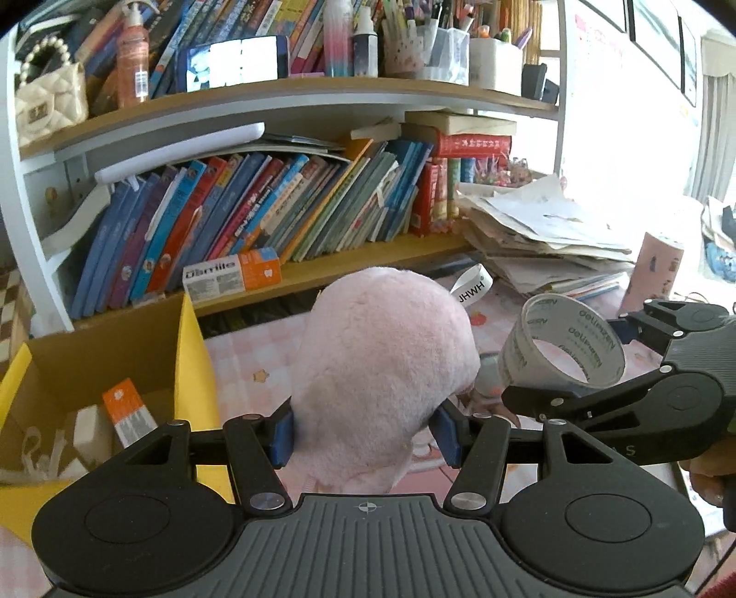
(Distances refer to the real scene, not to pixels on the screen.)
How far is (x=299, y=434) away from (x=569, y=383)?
14.3 cm

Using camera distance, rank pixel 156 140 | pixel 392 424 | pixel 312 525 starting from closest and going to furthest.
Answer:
pixel 312 525 < pixel 392 424 < pixel 156 140

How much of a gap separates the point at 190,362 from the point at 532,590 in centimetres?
29.6

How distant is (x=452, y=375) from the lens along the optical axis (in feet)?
0.40

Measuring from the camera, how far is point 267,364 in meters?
0.41

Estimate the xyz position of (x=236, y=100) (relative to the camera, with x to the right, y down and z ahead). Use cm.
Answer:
(-19.2, -31.3, 39.8)

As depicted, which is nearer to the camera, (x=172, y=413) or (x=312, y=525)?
(x=312, y=525)

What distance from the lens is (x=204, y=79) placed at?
0.33 m

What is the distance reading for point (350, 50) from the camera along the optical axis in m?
0.38

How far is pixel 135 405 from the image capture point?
0.27 metres

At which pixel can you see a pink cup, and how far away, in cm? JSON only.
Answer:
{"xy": [653, 272], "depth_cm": 38.7}

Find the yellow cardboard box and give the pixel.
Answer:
(191, 350)

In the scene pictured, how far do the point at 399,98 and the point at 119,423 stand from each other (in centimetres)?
62.2

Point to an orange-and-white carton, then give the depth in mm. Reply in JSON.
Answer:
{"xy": [129, 410], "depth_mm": 264}

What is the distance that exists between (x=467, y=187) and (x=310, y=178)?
295mm

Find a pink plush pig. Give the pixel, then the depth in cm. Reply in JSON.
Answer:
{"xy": [382, 364], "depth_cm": 11.4}

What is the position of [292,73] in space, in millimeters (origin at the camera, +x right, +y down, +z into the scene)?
(-111, -351, 395)

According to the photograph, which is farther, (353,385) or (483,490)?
(353,385)

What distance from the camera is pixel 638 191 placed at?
493 mm

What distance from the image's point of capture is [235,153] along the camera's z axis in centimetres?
43.0

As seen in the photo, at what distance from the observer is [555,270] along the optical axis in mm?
472
